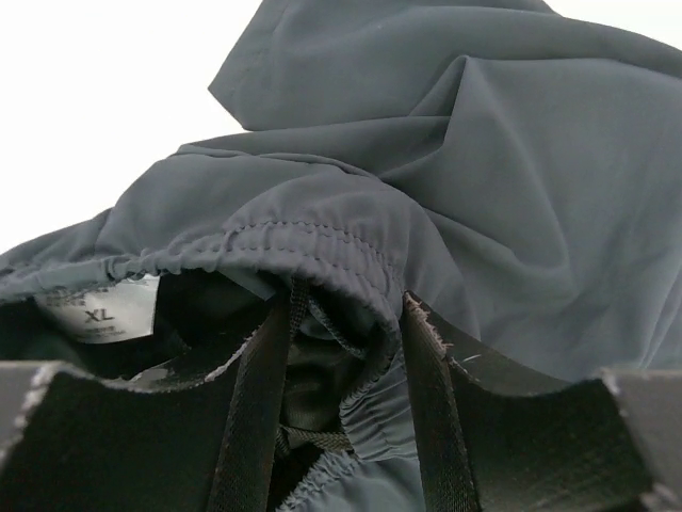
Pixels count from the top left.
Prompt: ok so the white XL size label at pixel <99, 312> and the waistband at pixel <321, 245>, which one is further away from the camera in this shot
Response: The white XL size label.

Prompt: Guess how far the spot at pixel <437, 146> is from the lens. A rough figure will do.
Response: Approx. 224 mm.

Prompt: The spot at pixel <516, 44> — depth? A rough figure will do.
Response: Approx. 216 mm.

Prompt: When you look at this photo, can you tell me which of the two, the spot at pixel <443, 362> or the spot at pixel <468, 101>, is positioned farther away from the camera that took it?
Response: The spot at pixel <468, 101>.

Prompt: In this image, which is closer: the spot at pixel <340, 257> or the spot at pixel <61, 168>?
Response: The spot at pixel <340, 257>.

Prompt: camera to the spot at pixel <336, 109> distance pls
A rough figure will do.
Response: Approx. 231 mm.

